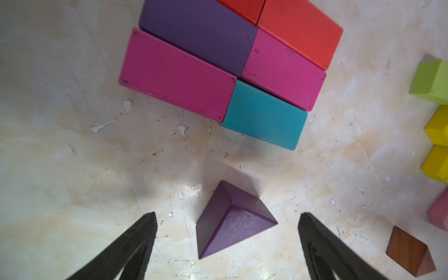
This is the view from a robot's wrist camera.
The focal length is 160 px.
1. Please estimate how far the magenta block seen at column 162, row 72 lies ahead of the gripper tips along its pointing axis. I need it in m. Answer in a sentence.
The gripper's remaining advance to be level with the magenta block seen at column 162, row 72 is 0.028 m.
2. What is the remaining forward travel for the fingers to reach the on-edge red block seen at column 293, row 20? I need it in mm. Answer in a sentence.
The on-edge red block seen at column 293, row 20 lies ahead of the gripper tips, along the gripper axis, by 56 mm.
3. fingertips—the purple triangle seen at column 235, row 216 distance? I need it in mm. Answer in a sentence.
Measured from the fingertips, the purple triangle seen at column 235, row 216 is 8 mm away.
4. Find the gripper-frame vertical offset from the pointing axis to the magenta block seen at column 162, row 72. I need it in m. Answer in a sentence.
The up/down offset of the magenta block seen at column 162, row 72 from the tool axis, in the gripper frame, is 0.078 m up.
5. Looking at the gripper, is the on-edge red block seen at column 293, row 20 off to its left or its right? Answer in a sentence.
For alignment with the on-edge red block seen at column 293, row 20, the direction of travel is right.
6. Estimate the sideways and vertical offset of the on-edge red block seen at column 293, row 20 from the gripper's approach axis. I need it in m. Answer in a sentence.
The sideways and vertical offset from the gripper's axis to the on-edge red block seen at column 293, row 20 is 0.043 m to the right and 0.103 m up.
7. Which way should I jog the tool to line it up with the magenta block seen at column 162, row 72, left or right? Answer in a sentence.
To grasp the magenta block seen at column 162, row 72, the jaws have to slide left.
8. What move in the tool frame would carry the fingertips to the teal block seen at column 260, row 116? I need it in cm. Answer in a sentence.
The fingertips will meet the teal block seen at column 260, row 116 after a gripper-frame move of 2.3 cm to the right, 5.1 cm up and 3.8 cm forward.
